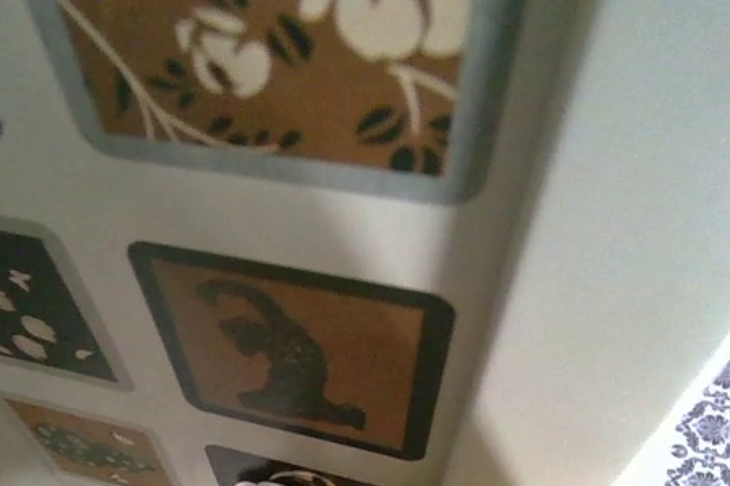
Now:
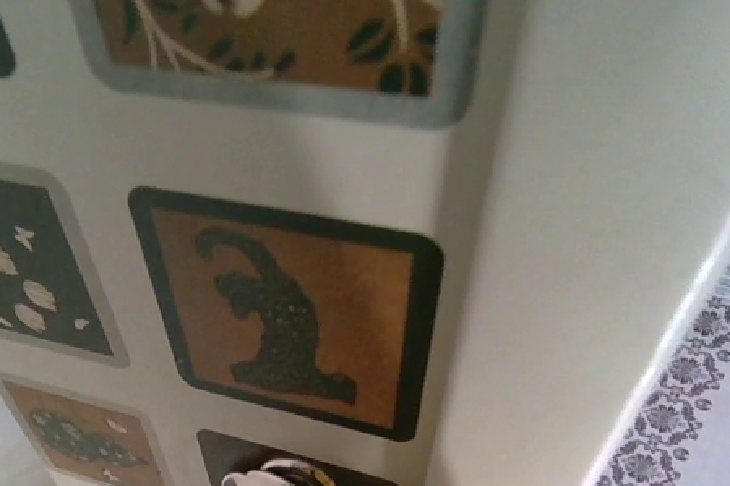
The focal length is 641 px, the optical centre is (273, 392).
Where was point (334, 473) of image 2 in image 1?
moved
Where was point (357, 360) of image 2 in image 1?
moved
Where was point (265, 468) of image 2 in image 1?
moved
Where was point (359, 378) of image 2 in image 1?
moved
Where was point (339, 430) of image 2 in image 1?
moved
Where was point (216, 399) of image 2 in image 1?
moved
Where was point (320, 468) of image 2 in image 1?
moved
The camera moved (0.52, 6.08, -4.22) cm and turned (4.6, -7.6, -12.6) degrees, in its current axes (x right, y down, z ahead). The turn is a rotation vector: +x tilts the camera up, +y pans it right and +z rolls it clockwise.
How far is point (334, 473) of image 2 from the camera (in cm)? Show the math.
Match in image 1: it moved, so can't triangulate
Depth by eye ≈ 7.9 cm
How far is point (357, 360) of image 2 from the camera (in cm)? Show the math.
Match in image 1: it moved, so can't triangulate
Depth by eye ≈ 6.4 cm
